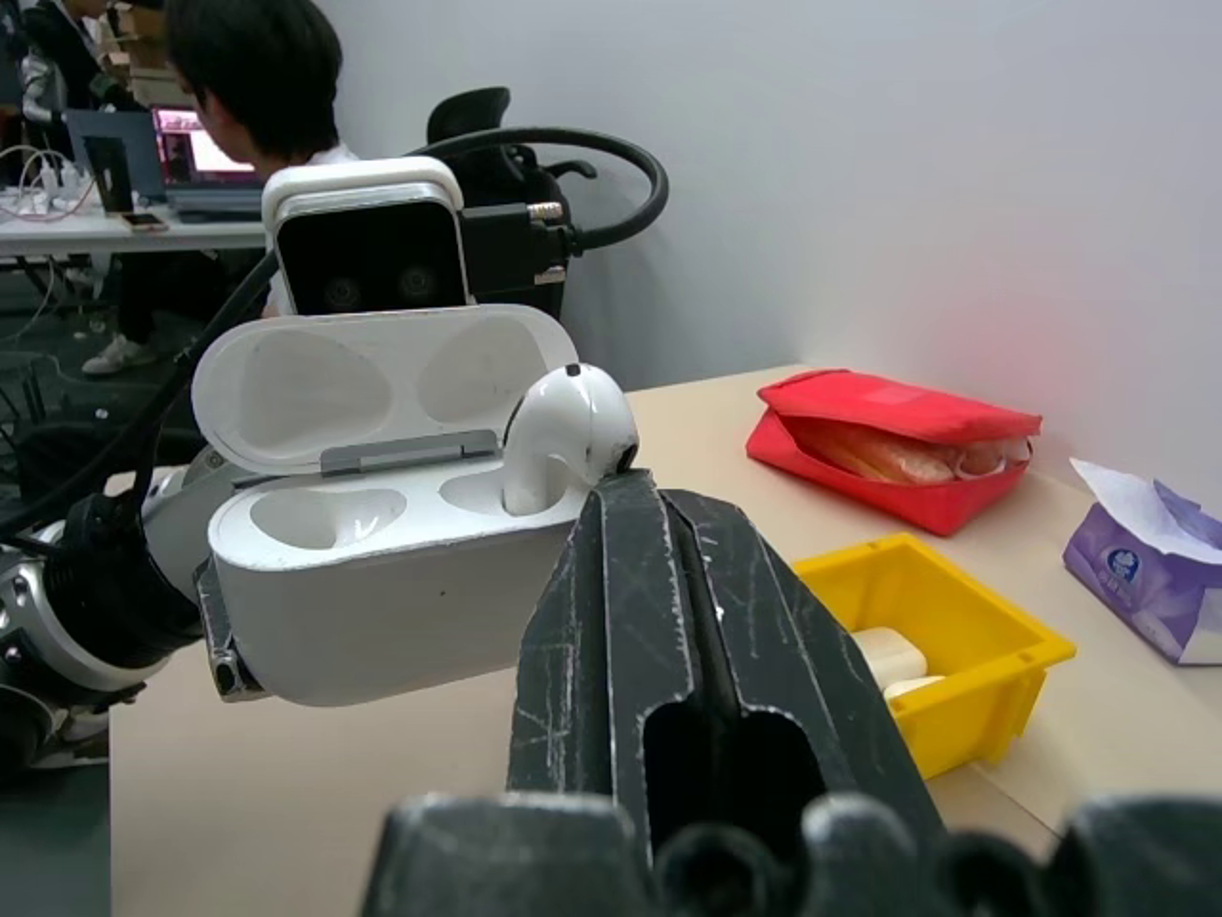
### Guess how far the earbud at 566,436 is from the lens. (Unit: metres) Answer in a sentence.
From the viewpoint of this photo, the earbud at 566,436 is 0.105 m away.

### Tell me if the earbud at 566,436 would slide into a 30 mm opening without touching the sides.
yes

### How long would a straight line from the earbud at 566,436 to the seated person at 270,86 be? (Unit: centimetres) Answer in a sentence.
Between the earbud at 566,436 and the seated person at 270,86, the distance is 102.7 cm.

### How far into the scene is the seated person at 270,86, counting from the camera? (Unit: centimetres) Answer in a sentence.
The estimated depth of the seated person at 270,86 from the camera is 92.9 cm.

